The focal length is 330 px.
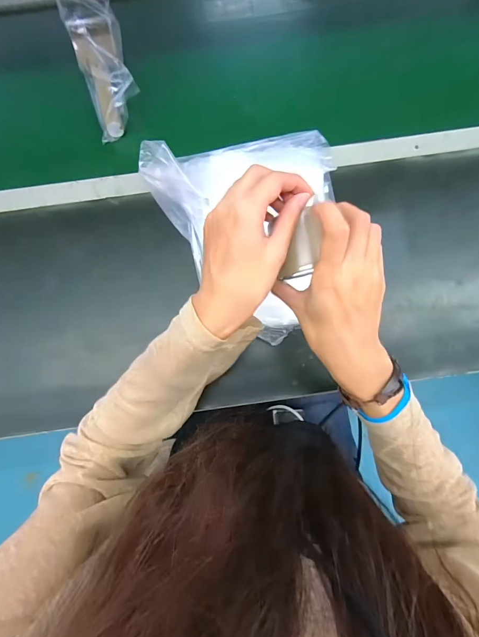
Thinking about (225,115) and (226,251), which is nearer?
(226,251)

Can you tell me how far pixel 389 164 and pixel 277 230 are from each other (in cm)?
30.7

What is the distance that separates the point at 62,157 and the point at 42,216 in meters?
0.466

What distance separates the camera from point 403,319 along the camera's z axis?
0.457 meters

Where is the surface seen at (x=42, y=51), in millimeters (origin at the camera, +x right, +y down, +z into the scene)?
(-406, -551, 664)

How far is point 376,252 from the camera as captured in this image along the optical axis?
0.280 metres

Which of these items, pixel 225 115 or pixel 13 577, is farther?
pixel 225 115

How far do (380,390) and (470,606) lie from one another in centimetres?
14.7

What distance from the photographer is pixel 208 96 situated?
49.0 cm

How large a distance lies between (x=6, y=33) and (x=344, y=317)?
83.1 centimetres

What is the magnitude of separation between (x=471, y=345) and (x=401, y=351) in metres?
0.087

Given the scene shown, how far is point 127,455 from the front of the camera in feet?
1.080

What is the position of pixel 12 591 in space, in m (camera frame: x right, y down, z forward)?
(-0.142, 0.170, 0.208)

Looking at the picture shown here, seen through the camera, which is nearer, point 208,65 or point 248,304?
point 248,304

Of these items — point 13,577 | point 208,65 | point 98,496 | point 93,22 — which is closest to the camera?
point 13,577

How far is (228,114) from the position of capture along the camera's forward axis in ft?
1.657

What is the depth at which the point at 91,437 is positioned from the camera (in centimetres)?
31.7

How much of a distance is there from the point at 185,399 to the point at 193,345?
0.290ft

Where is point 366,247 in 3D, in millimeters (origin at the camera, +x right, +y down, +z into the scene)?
(104, -58, 275)

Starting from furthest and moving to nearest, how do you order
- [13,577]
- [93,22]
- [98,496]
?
[93,22] → [98,496] → [13,577]

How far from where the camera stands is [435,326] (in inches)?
17.73

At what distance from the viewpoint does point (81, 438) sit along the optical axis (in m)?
0.317

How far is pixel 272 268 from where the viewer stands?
262 millimetres
